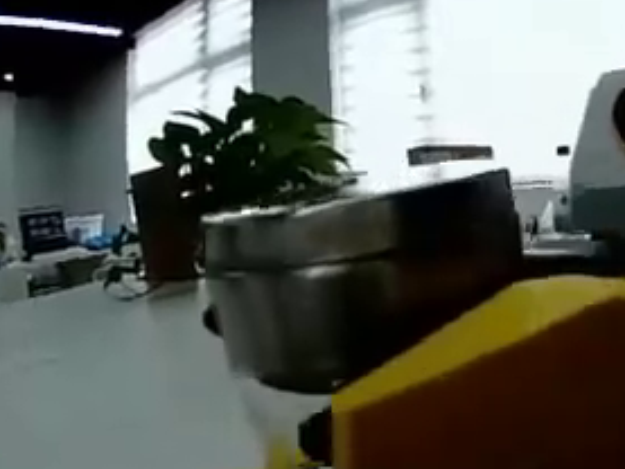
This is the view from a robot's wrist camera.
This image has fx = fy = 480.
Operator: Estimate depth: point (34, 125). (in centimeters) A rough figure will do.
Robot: 446 cm
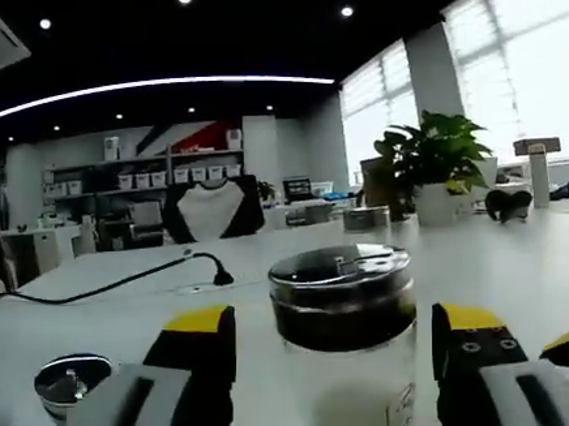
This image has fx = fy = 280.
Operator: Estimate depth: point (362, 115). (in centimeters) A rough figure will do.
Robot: 366 cm
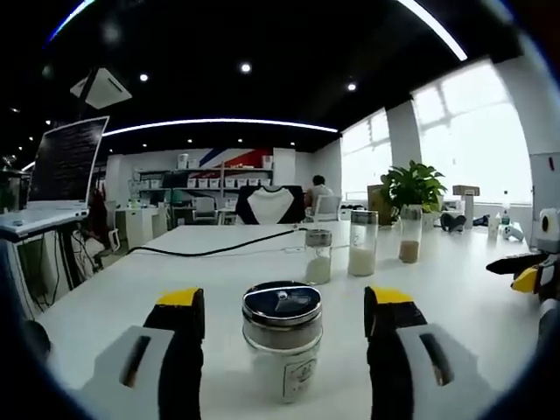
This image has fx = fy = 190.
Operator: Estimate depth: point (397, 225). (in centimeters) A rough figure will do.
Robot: 97 cm
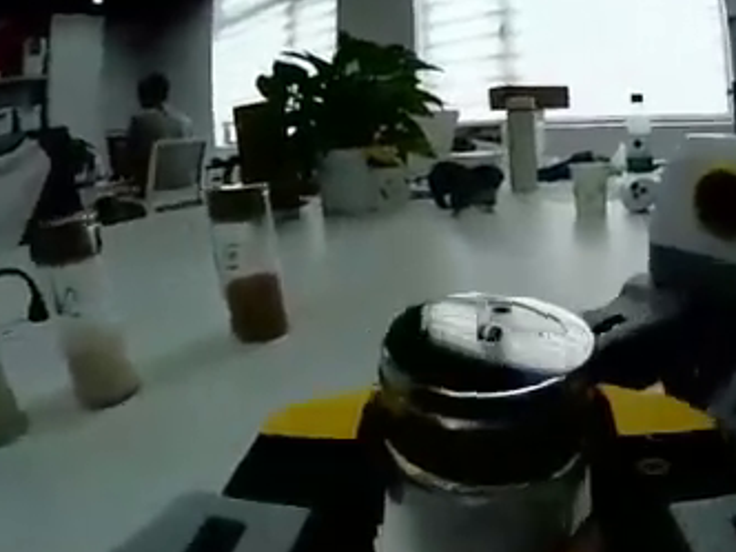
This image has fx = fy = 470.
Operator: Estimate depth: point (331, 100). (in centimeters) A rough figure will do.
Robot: 87 cm
